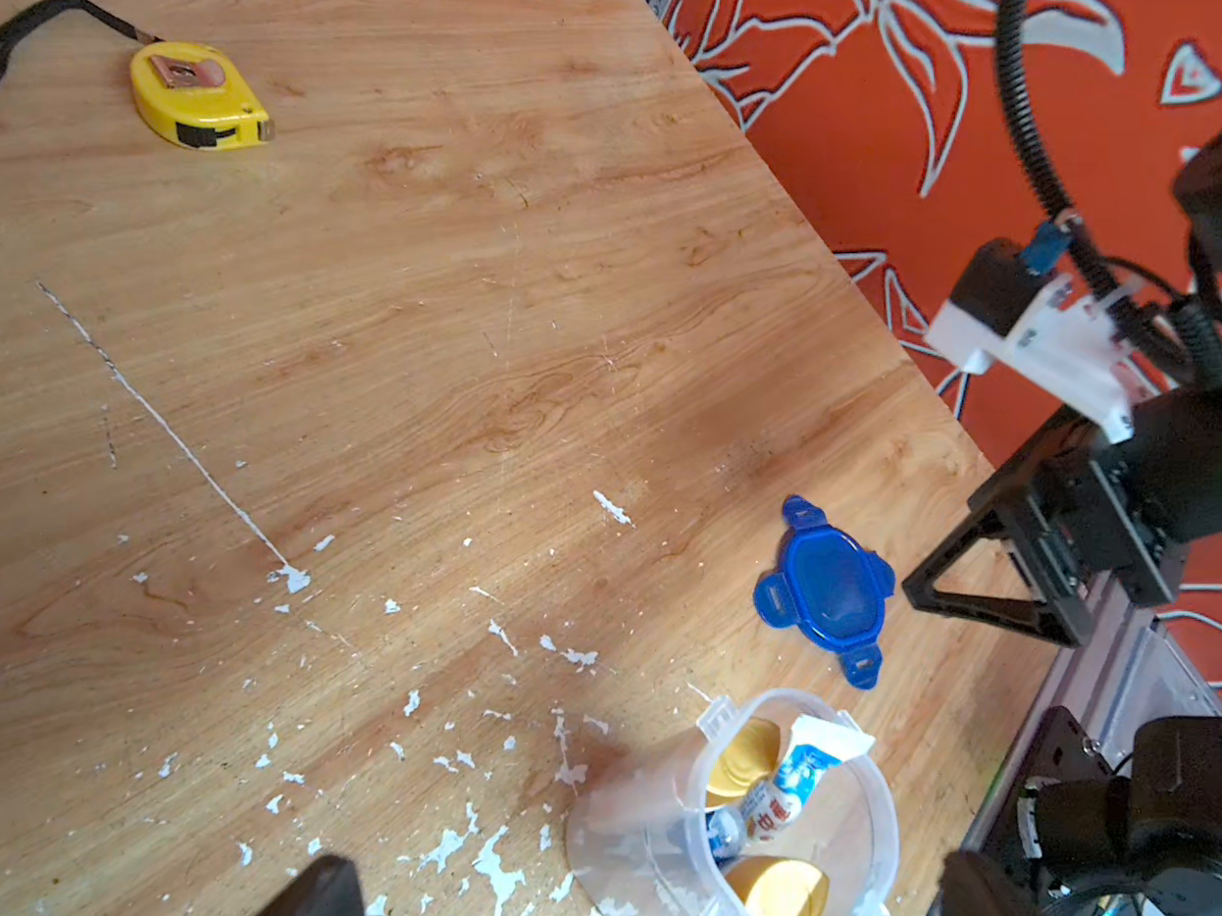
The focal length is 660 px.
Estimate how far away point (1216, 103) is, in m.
0.481
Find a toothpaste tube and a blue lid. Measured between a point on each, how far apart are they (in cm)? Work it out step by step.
Toothpaste tube: pixel (825, 744), depth ≈ 23.1 cm
Blue lid: pixel (825, 589), depth ≈ 44.9 cm
Difference in the image plane ≈ 6.4 cm
Depth difference = 44.9 - 23.1 = 21.8 cm
Total distance = sqrt(difference in the image plane^2 + depth difference^2) = sqrt(6.4^2 + 21.8^2) = 22.7 cm
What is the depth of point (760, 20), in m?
0.680
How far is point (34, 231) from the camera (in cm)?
31.5
